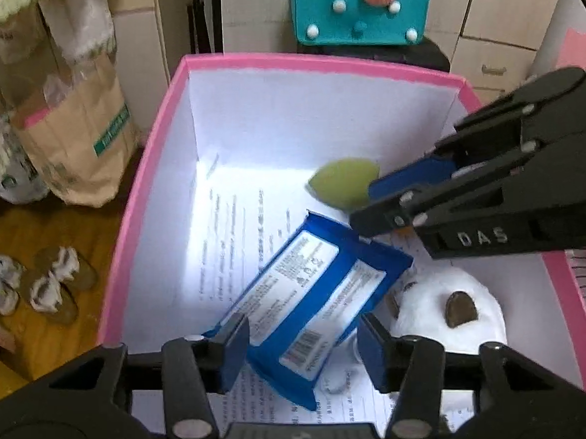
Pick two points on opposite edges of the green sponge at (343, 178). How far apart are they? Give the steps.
Actual size ~ 3.9 cm
Edges: (332, 206), (352, 157)
Apparent size = sqrt((352 - 332)**2 + (206 - 157)**2) = 53 px
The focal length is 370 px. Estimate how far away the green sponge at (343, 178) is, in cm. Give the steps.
Depth = focal length * actual size / apparent size = 370 * 3.9 / 53 = 27.2 cm
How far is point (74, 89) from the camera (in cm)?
70.5
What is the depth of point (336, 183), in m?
0.269
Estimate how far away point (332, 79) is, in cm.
23.6
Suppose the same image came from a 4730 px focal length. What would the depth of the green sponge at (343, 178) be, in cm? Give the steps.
Depth = focal length * actual size / apparent size = 4730 * 3.9 / 53 = 348.1 cm
